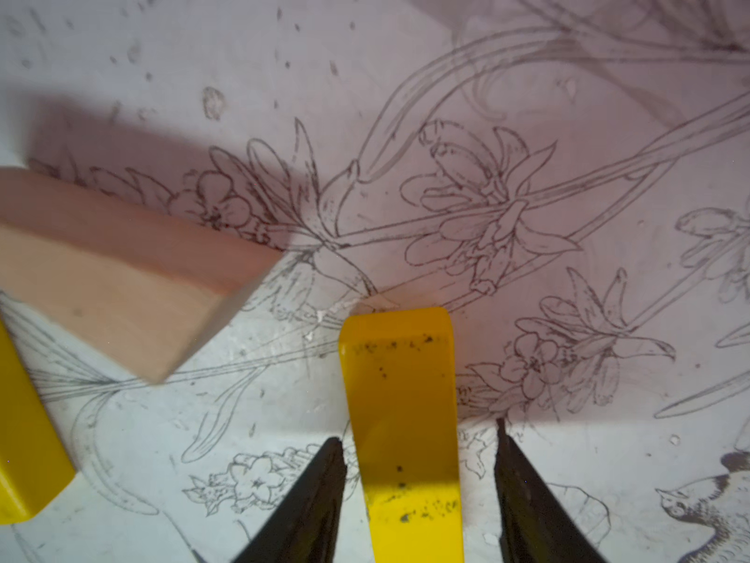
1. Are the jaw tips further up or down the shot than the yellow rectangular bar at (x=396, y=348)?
down
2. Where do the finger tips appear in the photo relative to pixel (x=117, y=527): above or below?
above
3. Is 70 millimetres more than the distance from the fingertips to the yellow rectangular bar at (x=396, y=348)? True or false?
true
